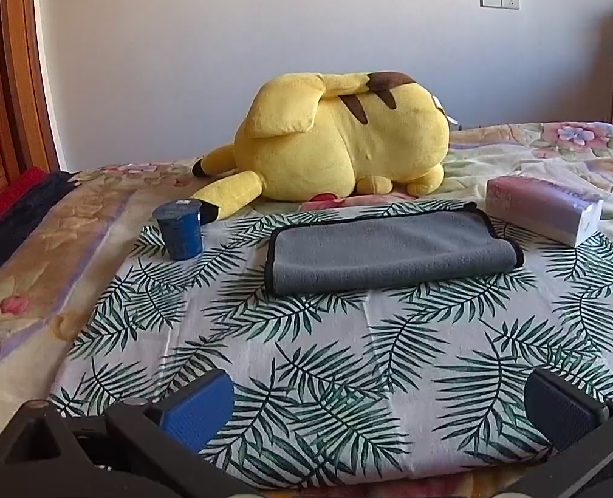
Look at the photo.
the tissue pack z distance from camera: 54 centimetres
range to the spot at [56, 140]: 175 centimetres
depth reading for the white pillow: no white pillow in view
nearest to cam (the grey towel at [387, 252]|the spot at [272, 11]): the grey towel at [387, 252]
the palm-leaf cloth at [378, 352] camera depth: 39 centimetres
camera range to the spot at [73, 194]: 83 centimetres
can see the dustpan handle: nope
